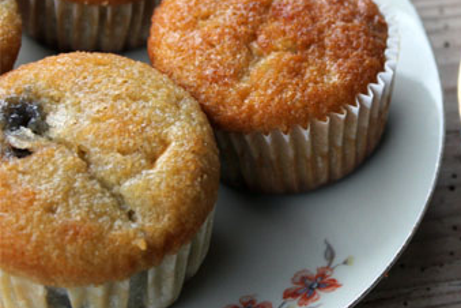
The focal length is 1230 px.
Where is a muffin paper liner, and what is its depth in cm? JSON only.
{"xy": [312, 141], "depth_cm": 34.7}
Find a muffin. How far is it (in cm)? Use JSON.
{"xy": [279, 66], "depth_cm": 34.4}
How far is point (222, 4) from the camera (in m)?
0.355
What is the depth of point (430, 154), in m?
0.359
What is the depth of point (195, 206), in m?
0.316
